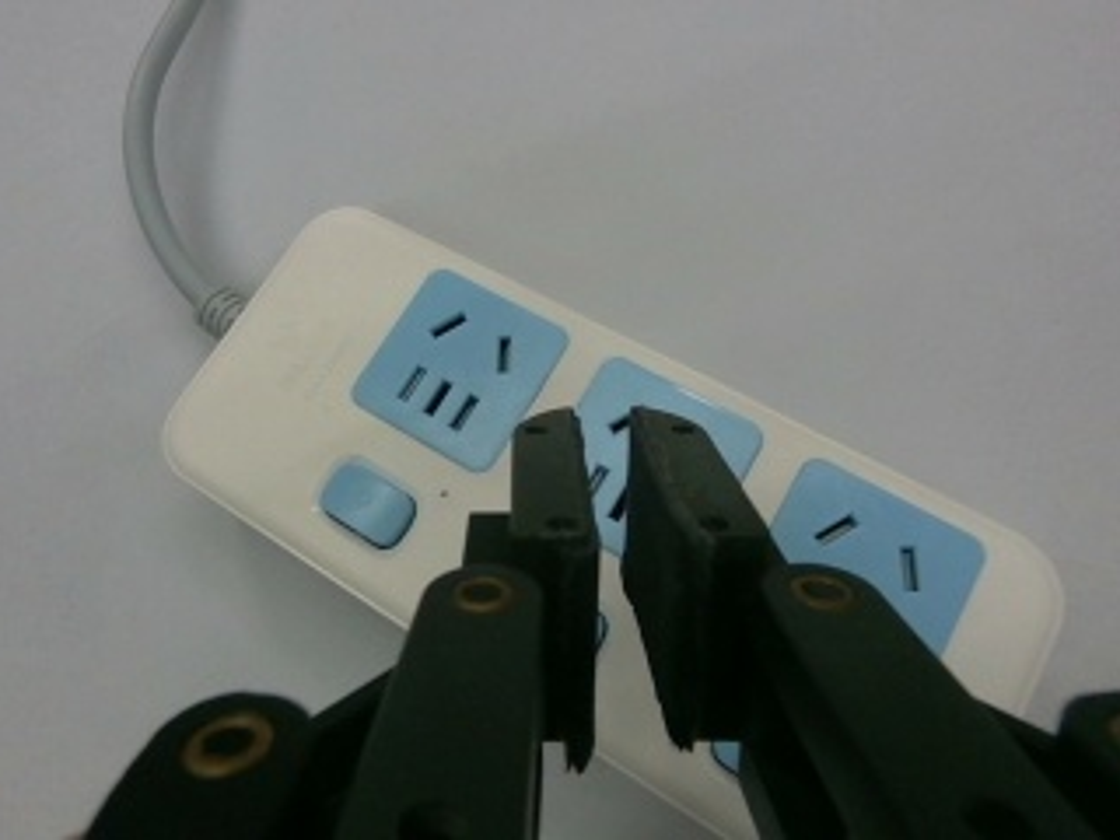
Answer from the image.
### wondering how long the blue switch is
(in cm) Number only.
1.9

### Wider than 2.5 centimetres? I mean the blue switch. Reply YES or NO.
NO

### Say the depth of the blue switch. (in cm) Number only.
14.6

